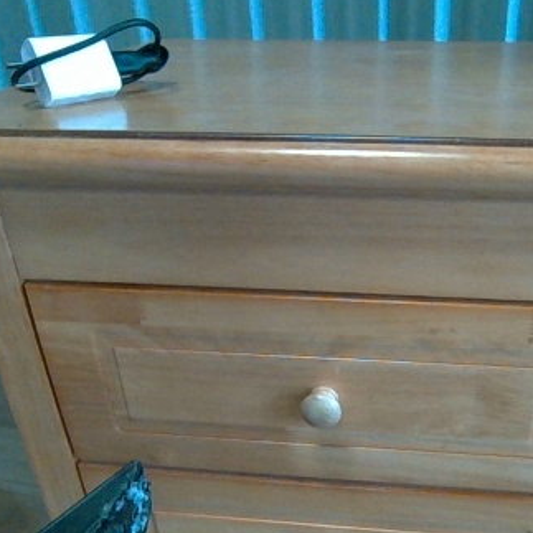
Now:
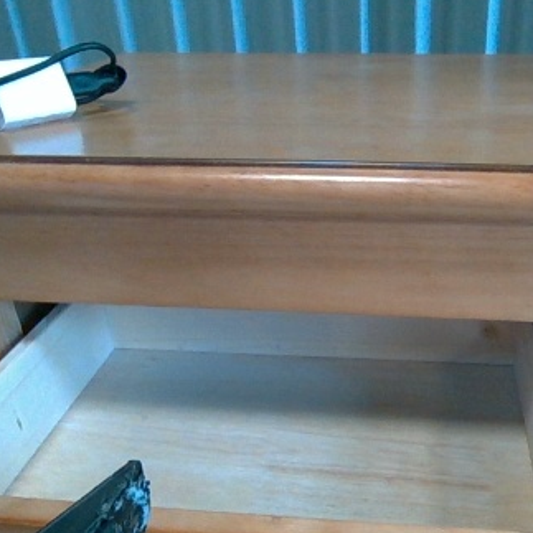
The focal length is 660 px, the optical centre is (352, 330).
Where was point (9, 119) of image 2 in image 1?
[55, 96]
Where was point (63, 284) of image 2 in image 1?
[107, 263]
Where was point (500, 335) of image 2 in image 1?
out of view
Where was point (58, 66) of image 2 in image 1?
[103, 44]
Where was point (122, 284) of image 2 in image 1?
[169, 263]
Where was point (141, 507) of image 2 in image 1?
on the gripper
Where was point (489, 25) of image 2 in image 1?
[509, 19]
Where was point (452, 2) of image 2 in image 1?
out of view
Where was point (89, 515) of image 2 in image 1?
on the gripper
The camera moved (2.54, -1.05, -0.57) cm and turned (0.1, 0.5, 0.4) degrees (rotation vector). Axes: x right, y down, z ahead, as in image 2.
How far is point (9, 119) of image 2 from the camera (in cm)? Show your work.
In image 1: (55, 96)
Lens distortion: small
Without the rotation = (55, 96) rotated by (-0.1, -0.5, -0.4) degrees = (47, 98)
Parallax in x = 47 - 9 = 38 px
Pixels from centre = 47 - 352 = -305 px
Depth = (focal length * move right - pixels from centre * move ahead) / parallax = (660 * 2.54 - (-305) * (-0.57)) / 38 = (1676.4 - 173.85) / 38 = 1502.55 / 38 = 39.5 cm
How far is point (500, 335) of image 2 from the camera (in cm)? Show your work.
In image 1: out of view, so can't triangulate
Estimated depth ~ 50.6 cm
